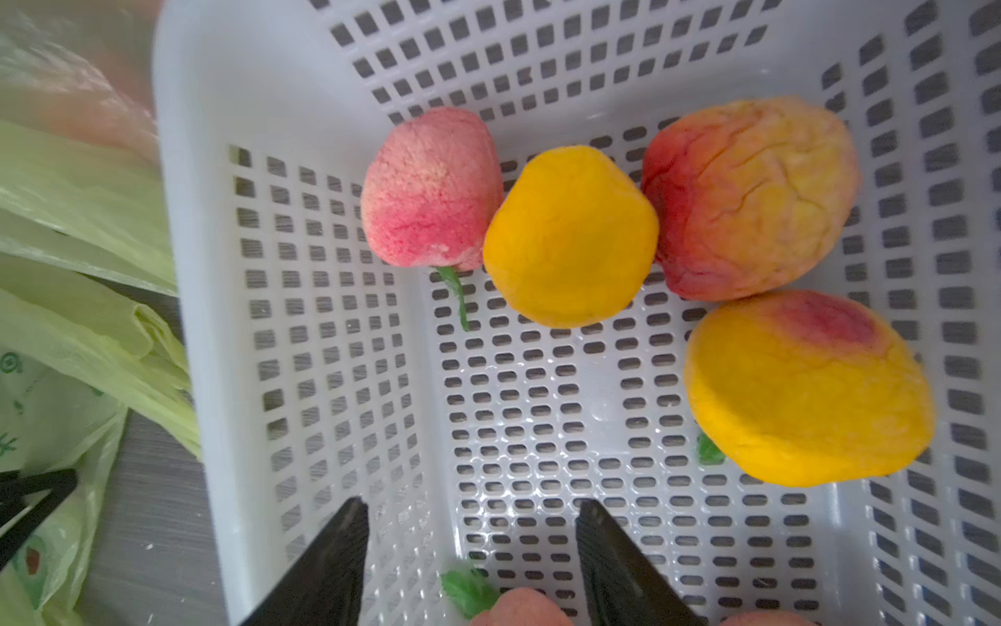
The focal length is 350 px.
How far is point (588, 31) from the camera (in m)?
0.14
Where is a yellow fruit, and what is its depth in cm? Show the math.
Position in the image: (571, 236)
Edge pixels: (506, 199), (641, 283)
Span in the image = sqrt((641 - 506)^2 + (283 - 199)^2) = 159 px
True span: about 5.5 cm
Depth = focal length * true span / span in the image = 350 * 5.5 / 159 = 12.1 cm
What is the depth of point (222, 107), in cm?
11.8
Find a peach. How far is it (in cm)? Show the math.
Position in the image: (748, 168)
Edge pixels: (733, 103), (774, 287)
Span in the image = sqrt((774 - 733)^2 + (287 - 103)^2) = 189 px
True span: about 5.8 cm
Depth = focal length * true span / span in the image = 350 * 5.8 / 189 = 10.7 cm
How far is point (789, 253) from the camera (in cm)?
10.7
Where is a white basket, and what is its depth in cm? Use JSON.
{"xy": [352, 396], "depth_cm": 15.8}
